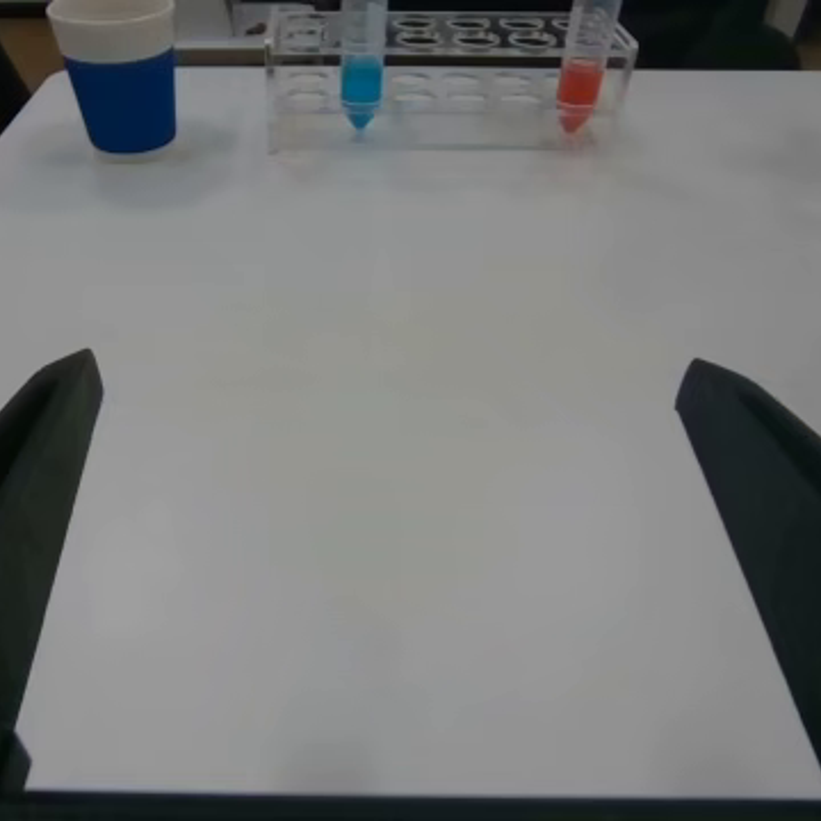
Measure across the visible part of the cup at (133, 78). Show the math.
Physical span ≈ 6.3 cm
Endpoints: (71, 78), (174, 78)
Apparent span = 174 − 71 = 103 px
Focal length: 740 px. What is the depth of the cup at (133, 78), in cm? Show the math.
Distance = focal length × physical span ÷ apparent span = 740 × 6.3 ÷ 103 = 45.3 cm
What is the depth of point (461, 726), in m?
0.222
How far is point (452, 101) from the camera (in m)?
0.516
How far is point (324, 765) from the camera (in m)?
0.214
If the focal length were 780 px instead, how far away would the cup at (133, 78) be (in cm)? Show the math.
Distance = focal length × physical span ÷ apparent span = 780 × 6.3 ÷ 103 = 47.7 cm
